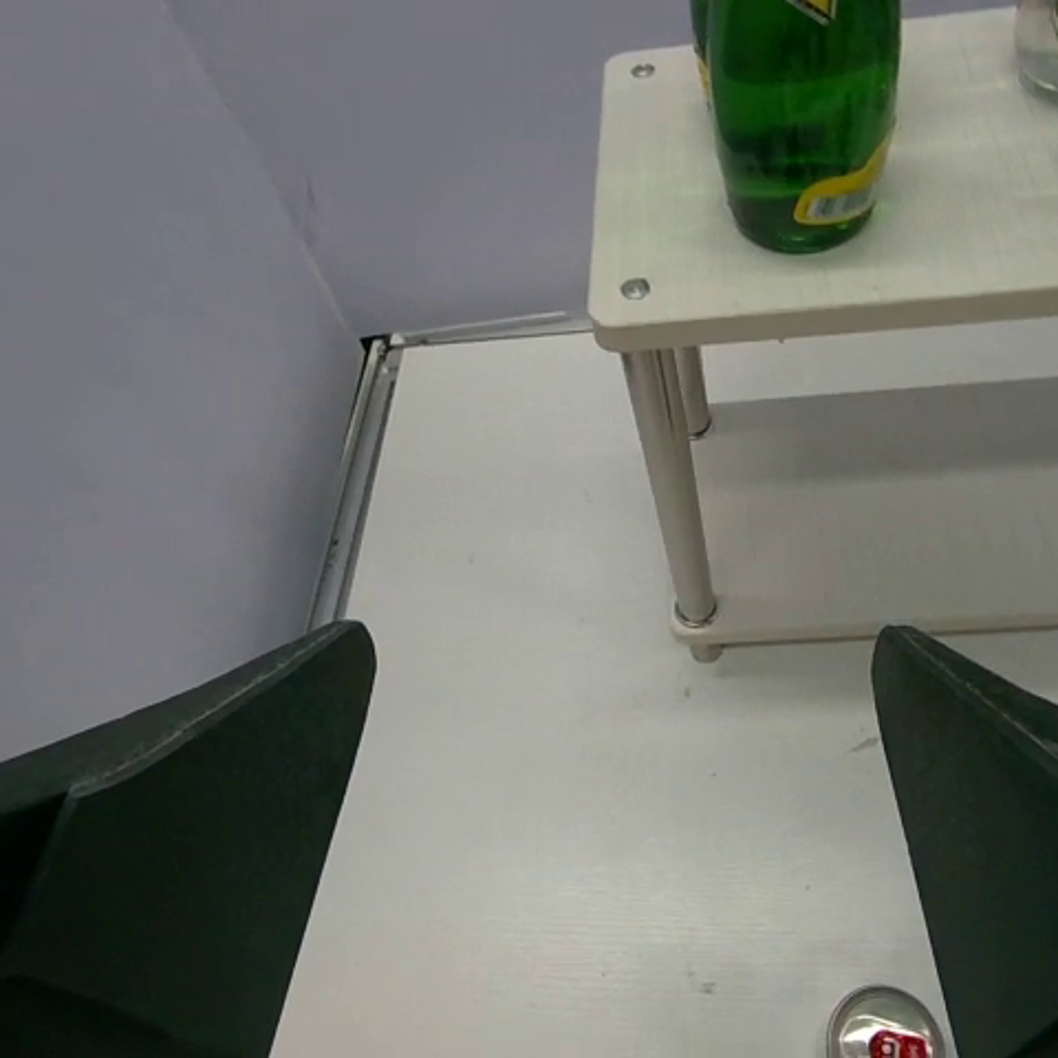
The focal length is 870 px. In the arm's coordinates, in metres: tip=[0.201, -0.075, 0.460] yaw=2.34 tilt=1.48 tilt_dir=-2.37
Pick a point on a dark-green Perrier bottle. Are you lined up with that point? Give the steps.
Dark-green Perrier bottle: pixel (803, 71)
Going straight down, the gripper lands at: (707, 987)
Offset right in the image: about 0.052 m
Offset up in the image: about 0.215 m
Image right, in the arm's axes = (cos(yaw), sin(yaw)) = (cos(2.34), sin(2.34)) = (-0.696, 0.718)
Image up, in the arm's axes = (-sin(yaw), cos(yaw)) = (-0.718, -0.696)
Move = offset right * image right + offset up * image up = 0.052 * (-0.696, 0.718) + 0.215 * (-0.718, -0.696) = (-0.191, -0.112) m
Target = tip + move = (0.201, -0.075) + (-0.191, -0.112) = (0.010, -0.187) m
Distance to move = sqrt((-0.191)^2 + (-0.112)^2) = 0.221 m
Lined up (within 0.02 m)? 0.221 >= 0.02, so no
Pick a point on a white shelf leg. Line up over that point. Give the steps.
White shelf leg: pixel (651, 373)
Going straight down, the gripper lands at: (707, 987)
Offset right in the image: about -0.008 m
Offset up in the image: about 0.202 m
Image right, in the arm's axes = (cos(yaw), sin(yaw)) = (cos(2.34), sin(2.34)) = (-0.696, 0.718)
Image up, in the arm's axes = (-sin(yaw), cos(yaw)) = (-0.718, -0.696)
Move = offset right * image right + offset up * image up = -0.008 * (-0.696, 0.718) + 0.202 * (-0.718, -0.696) = (-0.139, -0.146) m
Target = tip + move = (0.201, -0.075) + (-0.139, -0.146) = (0.062, -0.221) m
Distance to move = sqrt((-0.139)^2 + (-0.146)^2) = 0.202 m
Lined up to begin with (within 0.02 m)? 0.202 >= 0.02, so no
